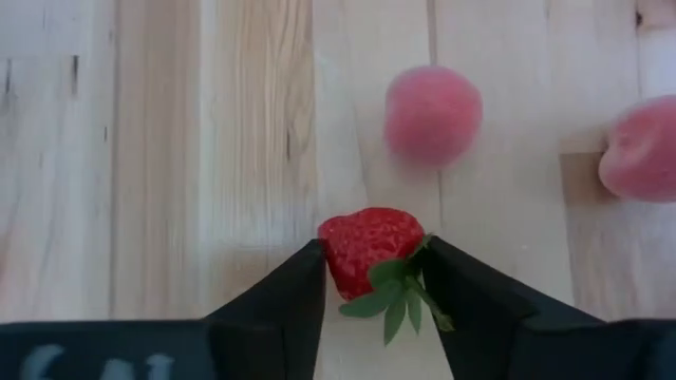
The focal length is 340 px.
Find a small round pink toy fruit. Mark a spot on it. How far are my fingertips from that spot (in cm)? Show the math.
Where the fingertips would meet: at (372, 253), depth ≈ 11.0 cm
Small round pink toy fruit: at (433, 107), depth ≈ 10.0 cm
Ahead = object depth - fingertip depth = 10.0 - 11.0 = -1.0 cm
Right of the fingertips ≈ 1.7 cm
Down from the fingertips ≈ -4.4 cm
Distance = √(ahead² + right² + down²) = √((-1.0)² + 1.7² + (-4.4)²) = 4.8 cm
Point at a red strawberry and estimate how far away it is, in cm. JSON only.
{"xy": [370, 236], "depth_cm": 9.7}
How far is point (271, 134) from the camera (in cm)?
12.5
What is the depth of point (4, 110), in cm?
13.0
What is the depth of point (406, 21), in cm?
12.7
